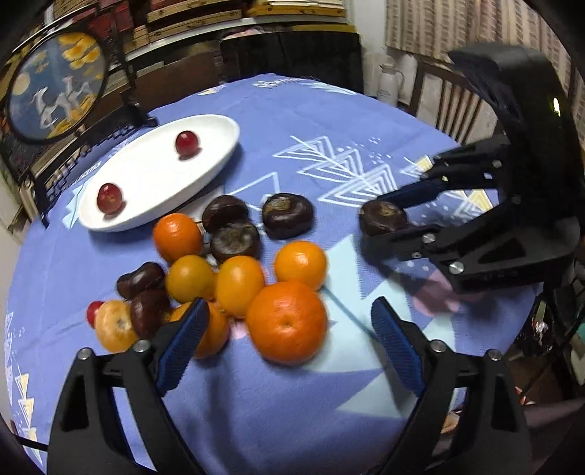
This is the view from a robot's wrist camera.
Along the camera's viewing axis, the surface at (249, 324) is 0.11 metres out.
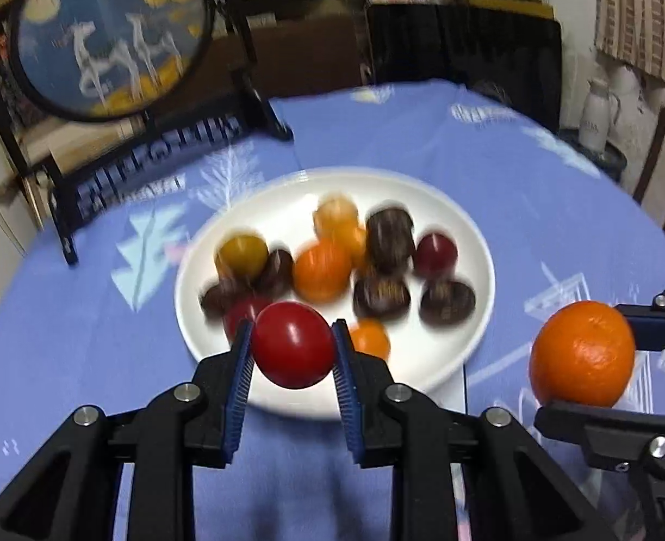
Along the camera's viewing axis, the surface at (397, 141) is 0.46 metres out.
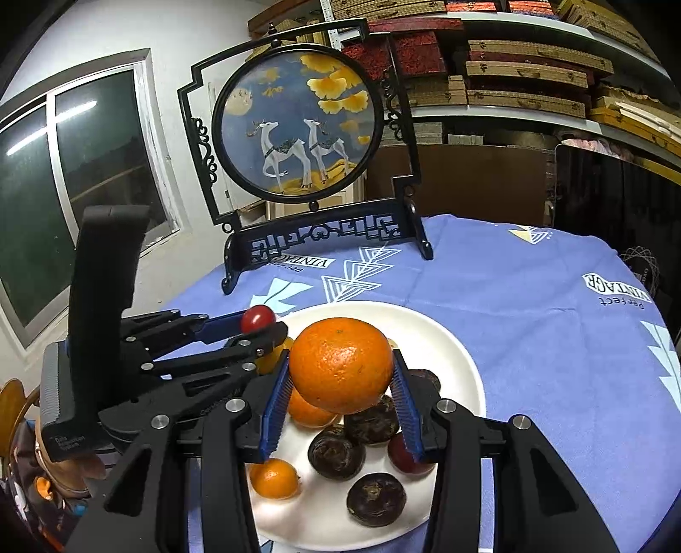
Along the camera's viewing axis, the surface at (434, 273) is 0.39 metres out.
